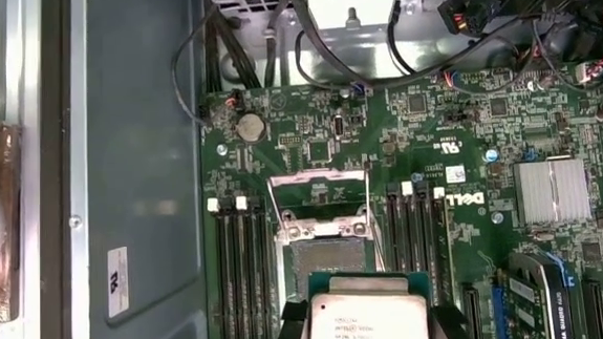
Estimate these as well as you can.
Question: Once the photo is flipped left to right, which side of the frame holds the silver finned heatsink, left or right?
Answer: left

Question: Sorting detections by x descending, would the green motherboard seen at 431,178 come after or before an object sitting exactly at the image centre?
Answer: before

